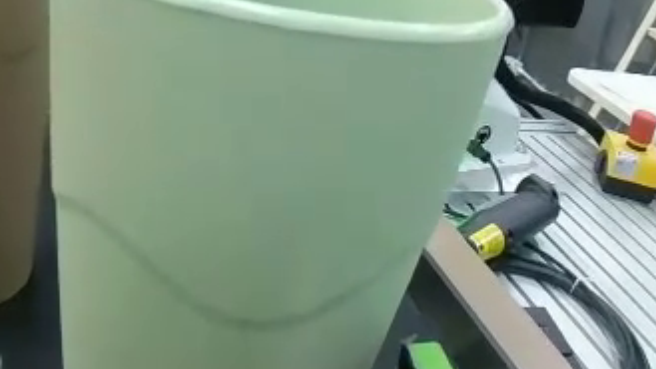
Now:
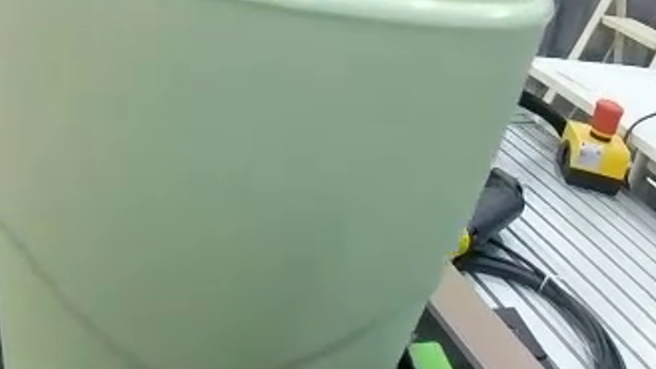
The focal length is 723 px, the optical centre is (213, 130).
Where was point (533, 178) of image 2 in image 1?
[570, 186]
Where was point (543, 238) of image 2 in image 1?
[576, 243]
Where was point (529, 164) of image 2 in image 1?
[567, 172]
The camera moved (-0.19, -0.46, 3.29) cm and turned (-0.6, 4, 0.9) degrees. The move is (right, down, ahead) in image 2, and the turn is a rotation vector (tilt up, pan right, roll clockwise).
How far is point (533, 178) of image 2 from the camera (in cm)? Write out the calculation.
In image 1: (570, 186)
Lens distortion: too large to triangulate
Estimated depth ≈ 79.3 cm
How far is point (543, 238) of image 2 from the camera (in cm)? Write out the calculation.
In image 1: (576, 243)
Lens distortion: too large to triangulate
Estimated depth ≈ 66.0 cm
